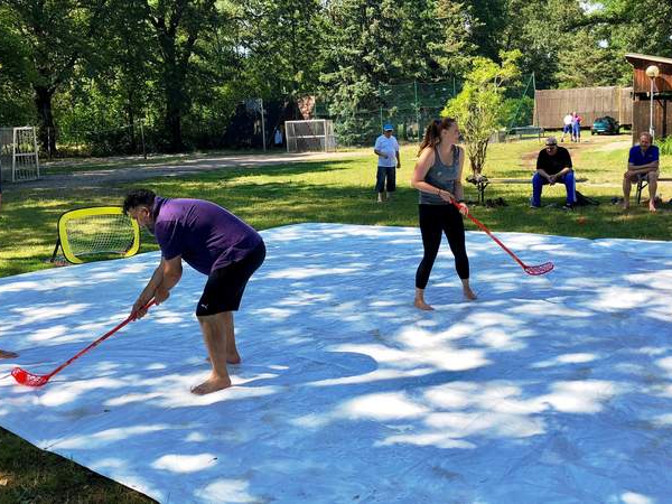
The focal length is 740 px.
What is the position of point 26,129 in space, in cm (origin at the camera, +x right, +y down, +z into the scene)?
(-969, -384, 2295)

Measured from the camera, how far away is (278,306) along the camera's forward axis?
21.1ft

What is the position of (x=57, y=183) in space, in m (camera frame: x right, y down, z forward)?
(-8.28, -2.05, 21.83)

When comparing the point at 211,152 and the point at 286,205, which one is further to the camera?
the point at 211,152

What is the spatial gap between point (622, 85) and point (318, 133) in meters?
24.0

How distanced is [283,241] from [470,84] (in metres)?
10.2

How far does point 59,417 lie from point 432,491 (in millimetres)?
2202

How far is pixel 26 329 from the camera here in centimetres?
600

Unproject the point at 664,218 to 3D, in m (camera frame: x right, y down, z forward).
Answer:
(4.64, -0.47, 10.49)

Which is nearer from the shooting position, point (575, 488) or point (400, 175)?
point (575, 488)

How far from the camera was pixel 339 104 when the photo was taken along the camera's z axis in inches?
1554

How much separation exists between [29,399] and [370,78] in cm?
3820

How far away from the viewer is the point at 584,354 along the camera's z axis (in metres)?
4.87

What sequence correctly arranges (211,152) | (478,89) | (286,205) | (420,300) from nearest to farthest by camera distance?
(420,300) < (286,205) < (478,89) < (211,152)

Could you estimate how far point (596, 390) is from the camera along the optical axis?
168 inches

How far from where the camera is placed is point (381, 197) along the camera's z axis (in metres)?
14.1

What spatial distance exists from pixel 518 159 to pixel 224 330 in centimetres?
2055

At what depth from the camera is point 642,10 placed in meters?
37.8

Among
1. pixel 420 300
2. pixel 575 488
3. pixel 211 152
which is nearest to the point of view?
pixel 575 488

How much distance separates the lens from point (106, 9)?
34.7 metres

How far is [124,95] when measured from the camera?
39519 mm

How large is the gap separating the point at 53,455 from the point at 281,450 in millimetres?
1169
